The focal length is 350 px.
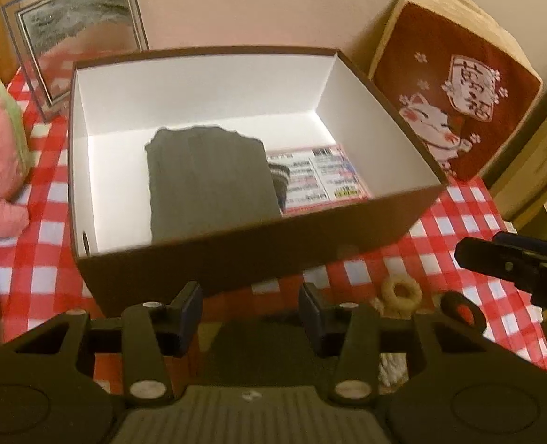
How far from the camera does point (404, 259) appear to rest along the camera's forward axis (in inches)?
15.99

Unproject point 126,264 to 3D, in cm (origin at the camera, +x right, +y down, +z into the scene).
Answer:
(-9.7, 2.9, 21.6)

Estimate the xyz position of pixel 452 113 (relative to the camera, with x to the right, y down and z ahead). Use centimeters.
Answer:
(26.2, -15.3, 44.3)

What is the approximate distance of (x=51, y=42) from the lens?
34.3cm

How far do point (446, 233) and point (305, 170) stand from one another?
217mm

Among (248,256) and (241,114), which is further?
(241,114)

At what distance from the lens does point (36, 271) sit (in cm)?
28.5

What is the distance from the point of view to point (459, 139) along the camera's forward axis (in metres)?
0.466

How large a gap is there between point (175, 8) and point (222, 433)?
60.9 centimetres

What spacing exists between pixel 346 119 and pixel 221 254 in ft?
0.968

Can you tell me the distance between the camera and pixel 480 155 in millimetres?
468

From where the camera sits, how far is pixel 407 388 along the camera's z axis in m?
0.060

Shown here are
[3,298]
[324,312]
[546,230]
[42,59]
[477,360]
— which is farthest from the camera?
[546,230]

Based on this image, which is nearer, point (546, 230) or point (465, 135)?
point (465, 135)

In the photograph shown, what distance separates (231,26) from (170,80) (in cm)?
24.4

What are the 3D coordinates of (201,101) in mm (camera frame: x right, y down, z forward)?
(-91, -154, 422)

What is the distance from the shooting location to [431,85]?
0.427m

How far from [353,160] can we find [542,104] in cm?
80.4

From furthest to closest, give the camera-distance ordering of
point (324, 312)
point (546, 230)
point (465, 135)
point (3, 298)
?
1. point (546, 230)
2. point (465, 135)
3. point (3, 298)
4. point (324, 312)

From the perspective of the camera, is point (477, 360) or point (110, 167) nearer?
point (477, 360)

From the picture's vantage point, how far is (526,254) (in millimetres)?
148

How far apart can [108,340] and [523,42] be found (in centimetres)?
95.2

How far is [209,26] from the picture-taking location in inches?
20.93
